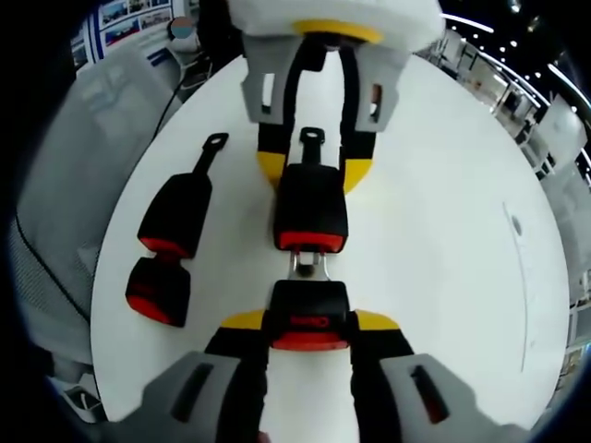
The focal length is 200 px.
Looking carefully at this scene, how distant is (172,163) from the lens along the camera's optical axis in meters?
0.189

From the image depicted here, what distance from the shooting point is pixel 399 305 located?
0.446 feet

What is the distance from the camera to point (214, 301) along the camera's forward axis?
5.12 inches

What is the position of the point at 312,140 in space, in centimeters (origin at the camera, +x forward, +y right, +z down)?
(19.5, 1.1, -9.1)

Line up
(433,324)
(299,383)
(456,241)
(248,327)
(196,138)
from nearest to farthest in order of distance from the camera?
(248,327)
(299,383)
(433,324)
(456,241)
(196,138)

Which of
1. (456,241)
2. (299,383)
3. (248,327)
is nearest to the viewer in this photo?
(248,327)

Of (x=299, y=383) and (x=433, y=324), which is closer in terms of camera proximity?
(x=299, y=383)

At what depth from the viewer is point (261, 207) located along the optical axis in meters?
0.168

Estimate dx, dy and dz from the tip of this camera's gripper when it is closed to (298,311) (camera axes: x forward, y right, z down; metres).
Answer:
(-0.018, -0.006, -0.012)

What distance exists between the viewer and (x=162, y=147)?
8.02 inches

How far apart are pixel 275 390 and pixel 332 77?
0.489 metres

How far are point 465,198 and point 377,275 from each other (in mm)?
185

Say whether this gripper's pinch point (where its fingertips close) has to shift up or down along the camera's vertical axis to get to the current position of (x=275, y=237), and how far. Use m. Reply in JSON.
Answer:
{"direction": "up", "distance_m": 0.053}

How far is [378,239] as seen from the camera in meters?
0.161

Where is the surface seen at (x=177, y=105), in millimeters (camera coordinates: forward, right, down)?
(257, -232, -224)

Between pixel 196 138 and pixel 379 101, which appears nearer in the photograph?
pixel 379 101

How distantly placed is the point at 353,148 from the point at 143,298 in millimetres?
182

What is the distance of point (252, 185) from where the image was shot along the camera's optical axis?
178 mm

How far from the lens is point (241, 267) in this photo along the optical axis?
14.4 centimetres

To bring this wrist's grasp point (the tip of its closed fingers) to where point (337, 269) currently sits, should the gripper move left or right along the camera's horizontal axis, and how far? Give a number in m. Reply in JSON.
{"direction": "right", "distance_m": 0.023}

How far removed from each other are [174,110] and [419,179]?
406 millimetres

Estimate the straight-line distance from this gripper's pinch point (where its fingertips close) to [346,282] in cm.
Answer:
3.9

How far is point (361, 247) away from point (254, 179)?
117mm

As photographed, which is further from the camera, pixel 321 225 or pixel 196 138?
pixel 196 138

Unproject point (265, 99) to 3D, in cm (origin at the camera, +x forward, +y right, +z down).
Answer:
(25.8, -5.8, -20.0)

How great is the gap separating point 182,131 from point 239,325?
269 millimetres

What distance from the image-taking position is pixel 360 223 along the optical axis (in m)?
0.167
